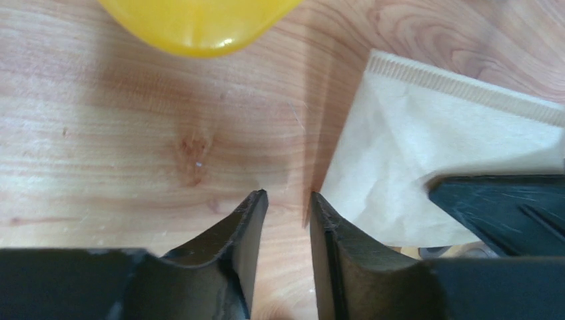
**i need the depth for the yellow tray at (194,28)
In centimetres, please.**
5.4 centimetres

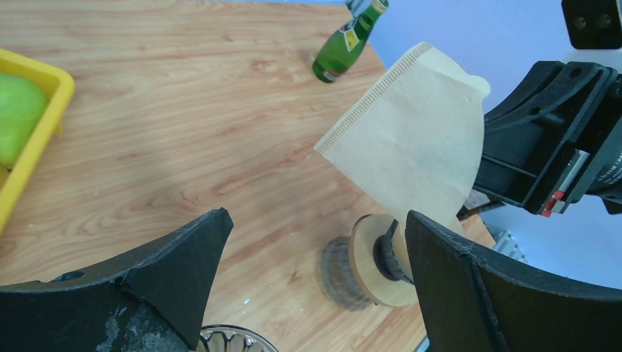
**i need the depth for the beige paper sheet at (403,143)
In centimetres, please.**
21.8 centimetres

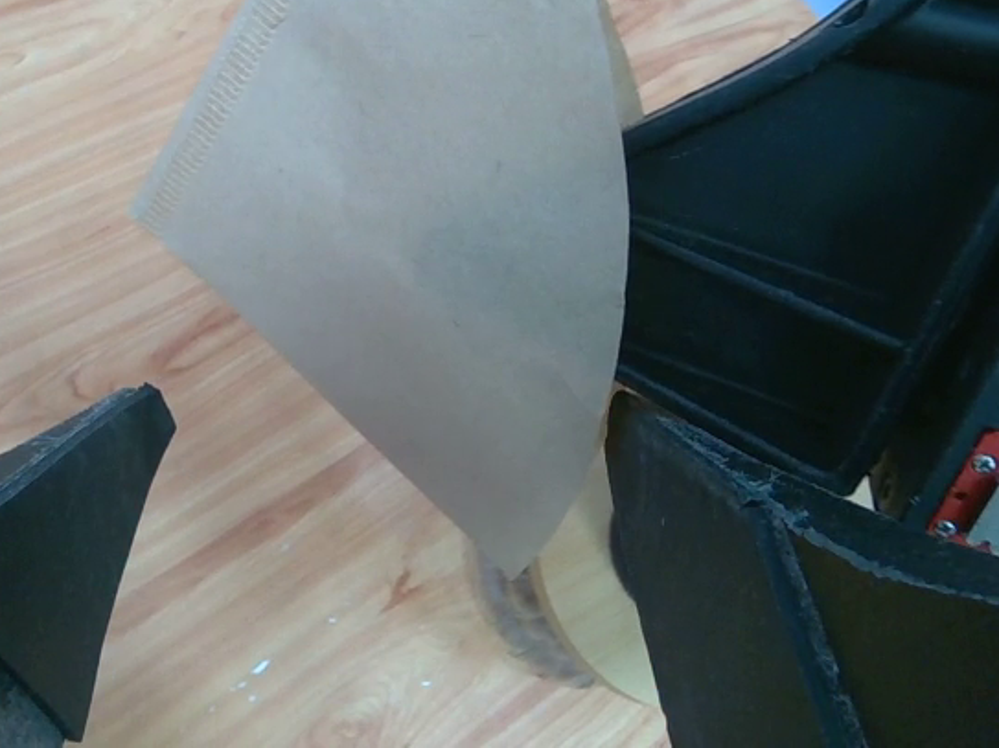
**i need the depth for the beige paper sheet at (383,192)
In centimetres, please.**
14.6 centimetres

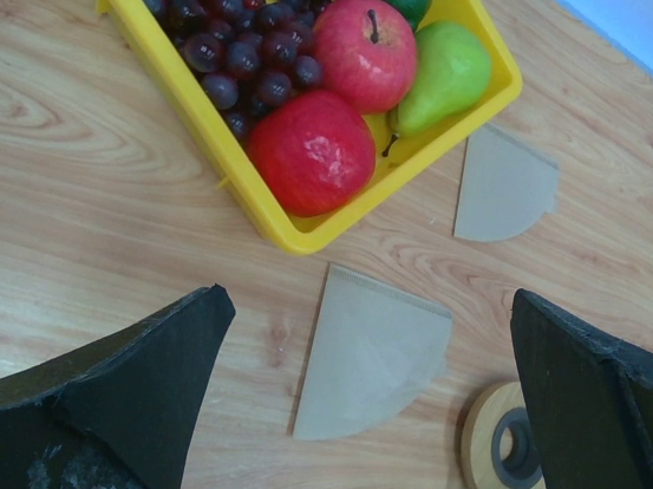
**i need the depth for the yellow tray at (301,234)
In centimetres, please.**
28.9 centimetres

